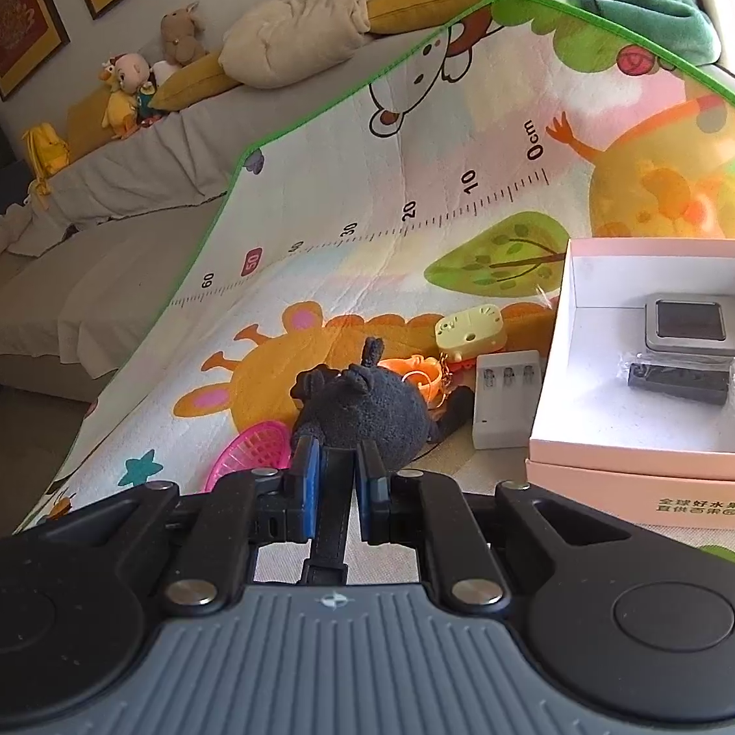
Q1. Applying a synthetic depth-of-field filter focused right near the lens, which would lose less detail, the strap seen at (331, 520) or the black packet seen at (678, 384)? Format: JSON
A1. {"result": "the strap"}

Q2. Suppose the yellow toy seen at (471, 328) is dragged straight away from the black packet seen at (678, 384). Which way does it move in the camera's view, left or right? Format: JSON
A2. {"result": "left"}

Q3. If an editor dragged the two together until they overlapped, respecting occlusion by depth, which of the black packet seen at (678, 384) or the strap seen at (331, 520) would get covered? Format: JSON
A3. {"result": "the black packet"}

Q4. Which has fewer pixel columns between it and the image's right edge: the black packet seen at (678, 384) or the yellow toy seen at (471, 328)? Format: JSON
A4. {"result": "the black packet"}

